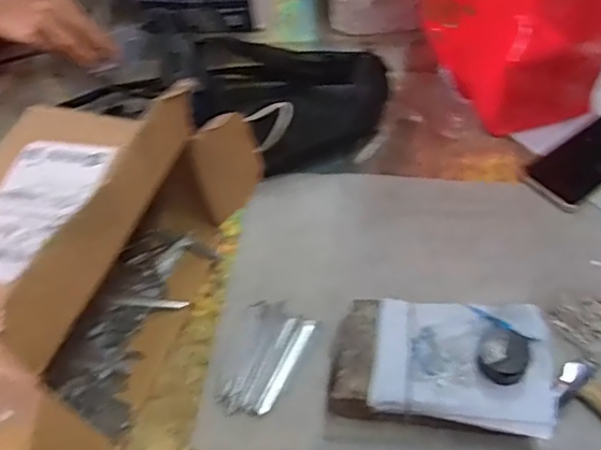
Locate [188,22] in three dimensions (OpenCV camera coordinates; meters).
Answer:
(-0.148, -0.272, 0.816)

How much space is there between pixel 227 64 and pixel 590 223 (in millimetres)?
435

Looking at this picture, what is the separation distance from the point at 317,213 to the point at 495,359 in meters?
0.234

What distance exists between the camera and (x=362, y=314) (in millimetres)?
513

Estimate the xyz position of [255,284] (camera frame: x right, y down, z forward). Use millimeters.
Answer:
(-41, 54, 581)

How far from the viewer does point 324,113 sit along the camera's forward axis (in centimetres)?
71.0

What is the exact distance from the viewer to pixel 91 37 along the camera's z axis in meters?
0.772

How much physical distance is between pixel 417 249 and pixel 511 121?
21.3 centimetres

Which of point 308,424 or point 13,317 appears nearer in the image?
point 13,317

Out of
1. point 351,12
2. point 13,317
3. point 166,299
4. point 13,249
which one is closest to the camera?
point 13,317

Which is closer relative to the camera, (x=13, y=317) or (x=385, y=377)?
(x=13, y=317)

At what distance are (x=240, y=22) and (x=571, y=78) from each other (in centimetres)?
43.3

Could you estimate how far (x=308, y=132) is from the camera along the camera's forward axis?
72.0 cm

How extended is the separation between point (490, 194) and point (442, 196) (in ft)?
0.158

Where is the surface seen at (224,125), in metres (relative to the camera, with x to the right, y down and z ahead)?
(-0.065, -0.087, 0.533)

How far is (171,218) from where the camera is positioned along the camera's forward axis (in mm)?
615

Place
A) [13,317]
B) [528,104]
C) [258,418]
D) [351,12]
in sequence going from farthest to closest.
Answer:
1. [351,12]
2. [528,104]
3. [258,418]
4. [13,317]

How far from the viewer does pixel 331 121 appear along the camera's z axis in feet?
2.326

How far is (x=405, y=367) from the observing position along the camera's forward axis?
479mm

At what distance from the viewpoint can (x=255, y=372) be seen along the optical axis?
53.1cm

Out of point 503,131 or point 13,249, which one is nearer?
point 13,249

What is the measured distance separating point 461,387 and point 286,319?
170 millimetres

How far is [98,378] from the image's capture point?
530 millimetres
